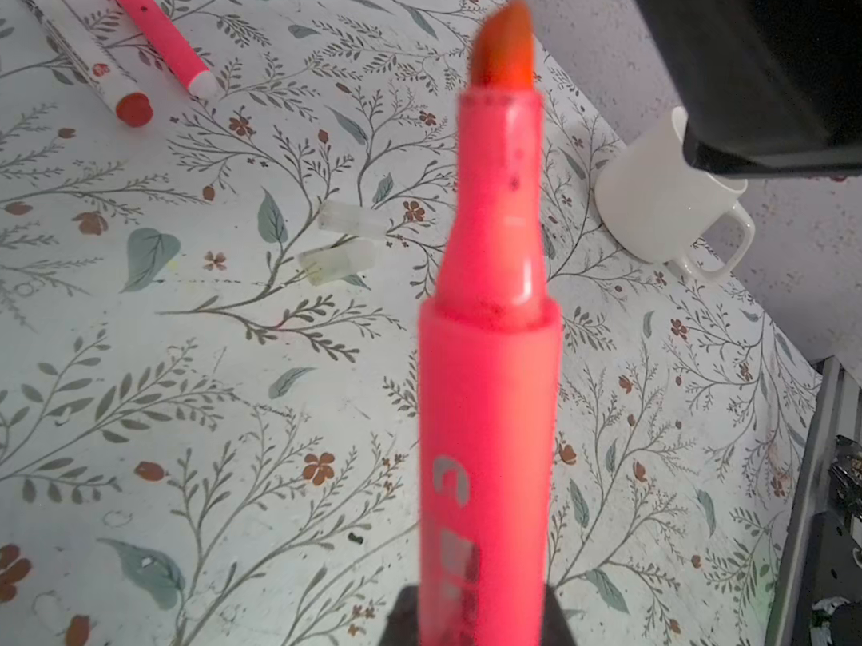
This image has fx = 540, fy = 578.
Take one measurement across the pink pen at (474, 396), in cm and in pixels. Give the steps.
Real size ≈ 1.5 cm
Edges: (419, 396), (557, 396)
Size in the image = 557 − 419 = 138 px
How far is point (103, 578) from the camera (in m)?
0.18
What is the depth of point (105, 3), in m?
0.29
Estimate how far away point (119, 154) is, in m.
0.25
